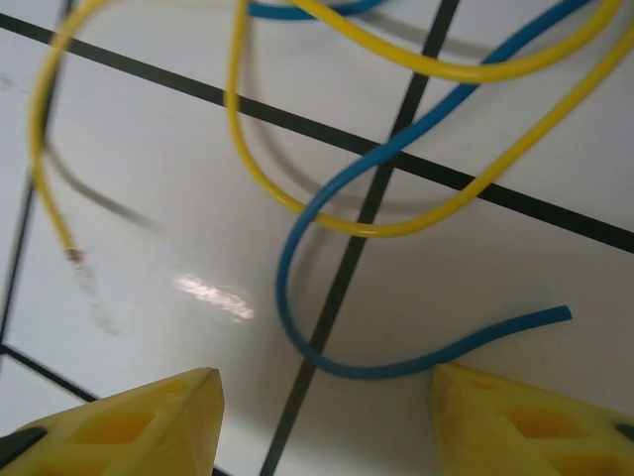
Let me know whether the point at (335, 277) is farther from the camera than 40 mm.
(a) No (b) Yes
(b) Yes
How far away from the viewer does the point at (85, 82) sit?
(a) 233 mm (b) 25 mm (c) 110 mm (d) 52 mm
(c) 110 mm
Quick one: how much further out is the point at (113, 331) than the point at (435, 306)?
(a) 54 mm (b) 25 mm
(b) 25 mm
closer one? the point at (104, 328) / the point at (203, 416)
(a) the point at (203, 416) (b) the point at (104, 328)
(a) the point at (203, 416)
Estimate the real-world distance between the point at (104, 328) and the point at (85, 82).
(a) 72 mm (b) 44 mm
(a) 72 mm
